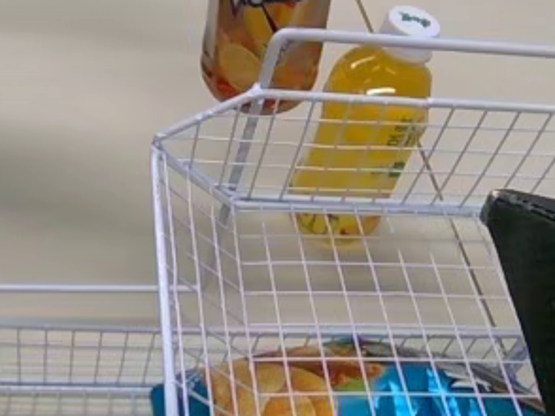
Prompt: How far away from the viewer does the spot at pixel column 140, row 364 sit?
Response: Approximately 15.8 in

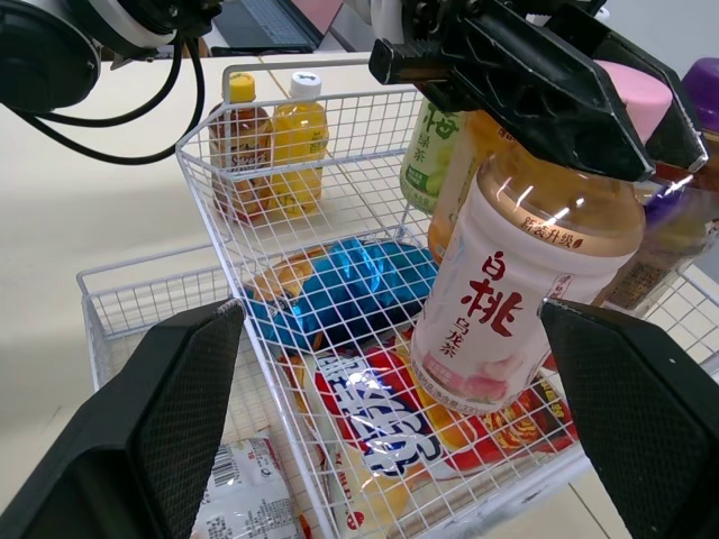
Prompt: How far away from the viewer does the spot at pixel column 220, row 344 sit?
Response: Approximately 3.4 in

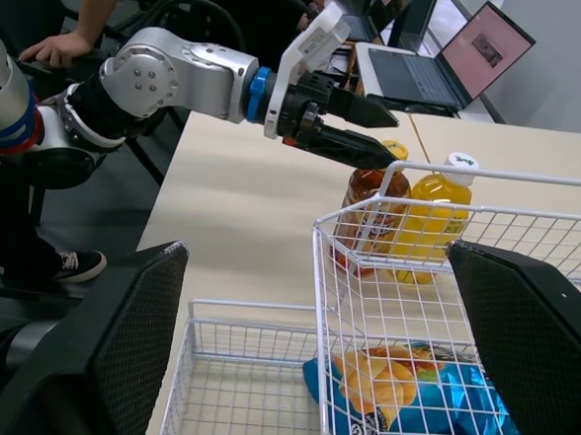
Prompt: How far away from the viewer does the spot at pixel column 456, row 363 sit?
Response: Approximately 10.8 in

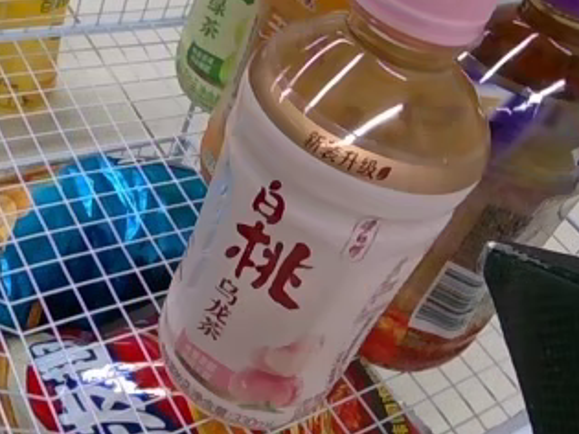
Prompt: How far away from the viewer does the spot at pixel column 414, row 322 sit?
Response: Approximately 11.0 in

